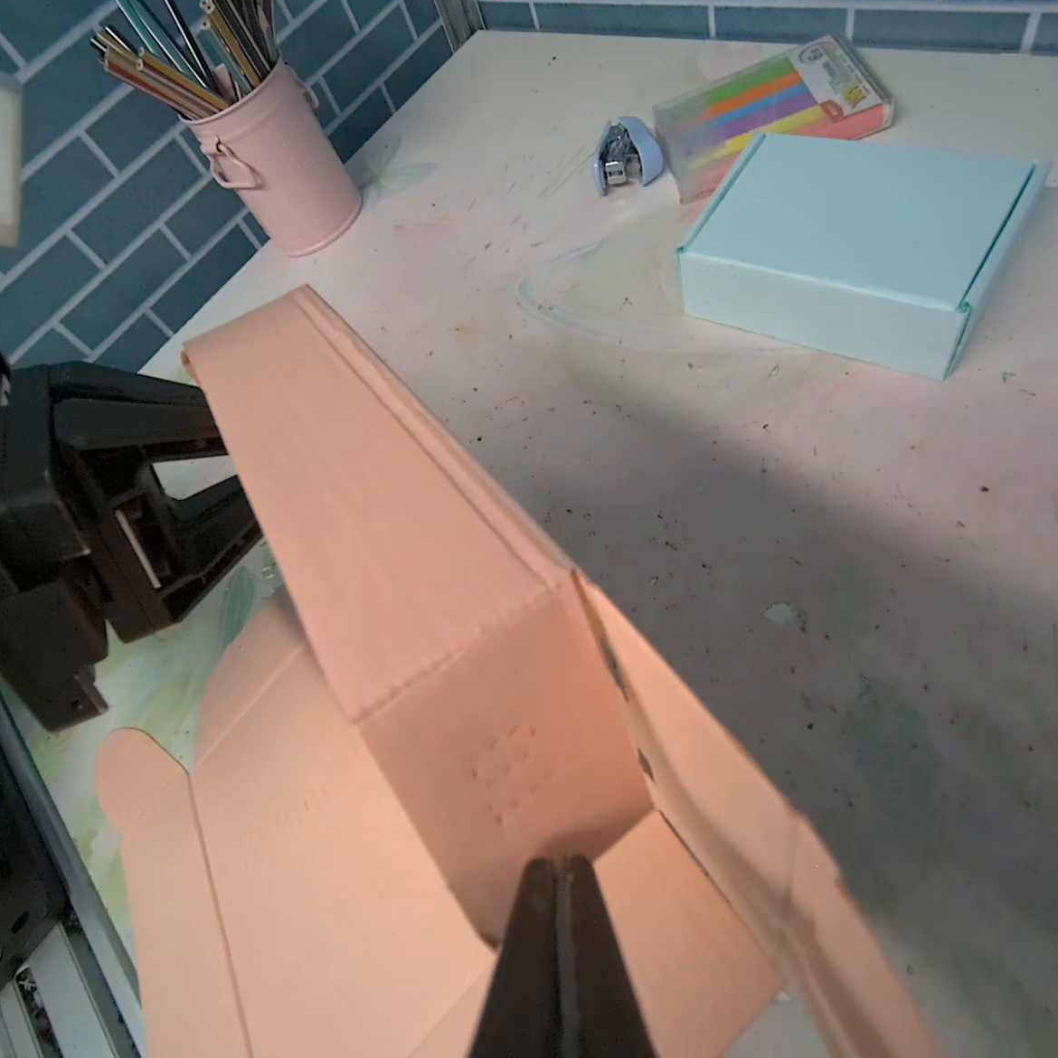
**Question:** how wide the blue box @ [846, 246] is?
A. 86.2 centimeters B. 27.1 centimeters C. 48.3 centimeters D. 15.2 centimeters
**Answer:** D.

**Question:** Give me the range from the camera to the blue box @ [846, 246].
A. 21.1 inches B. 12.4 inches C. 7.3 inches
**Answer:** B.

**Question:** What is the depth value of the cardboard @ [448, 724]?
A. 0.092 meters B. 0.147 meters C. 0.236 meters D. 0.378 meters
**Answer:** A.

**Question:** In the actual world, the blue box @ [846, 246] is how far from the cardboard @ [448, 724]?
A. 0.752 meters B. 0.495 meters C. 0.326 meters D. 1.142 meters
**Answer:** C.

